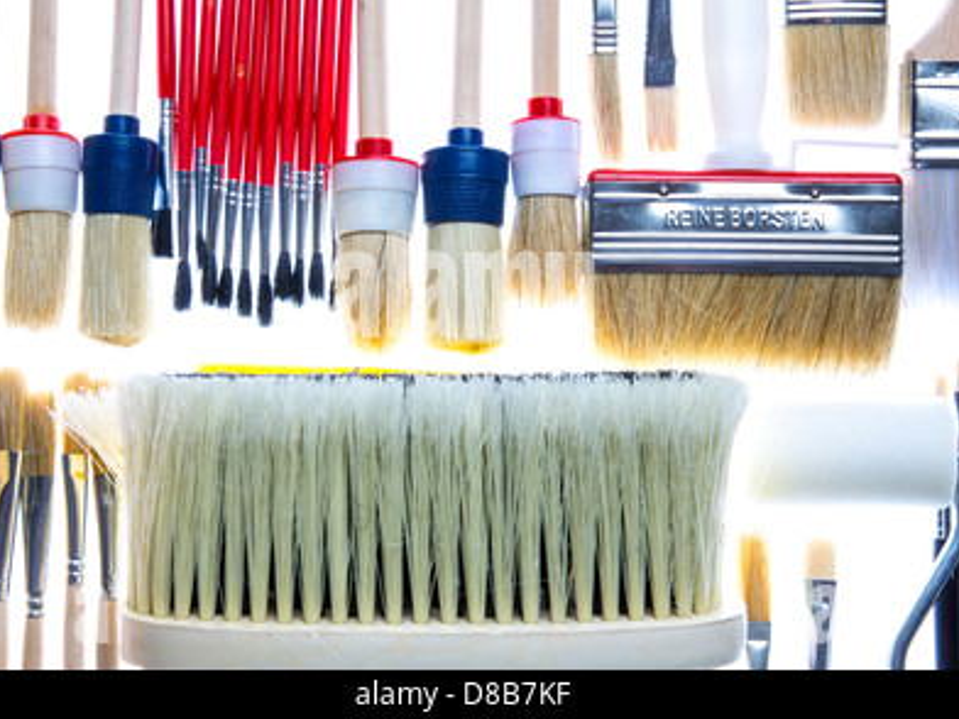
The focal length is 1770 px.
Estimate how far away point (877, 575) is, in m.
0.650
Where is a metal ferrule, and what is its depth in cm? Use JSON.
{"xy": [747, 228], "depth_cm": 63.0}
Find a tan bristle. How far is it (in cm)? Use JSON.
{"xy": [116, 280], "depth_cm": 62.4}
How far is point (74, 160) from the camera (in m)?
0.639
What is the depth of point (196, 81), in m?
0.656
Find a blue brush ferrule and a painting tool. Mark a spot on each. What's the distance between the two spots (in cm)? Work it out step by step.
Blue brush ferrule: at (121, 169), depth ≈ 62.9 cm
Painting tool: at (1, 509), depth ≈ 63.0 cm
Difference in the image plane ≈ 12.8 cm
Depth difference = 63.0 - 62.9 = 0.1 cm
Total distance = √(difference in the image plane² + depth difference²) = √(12.8² + 0.1²) = 12.8 cm
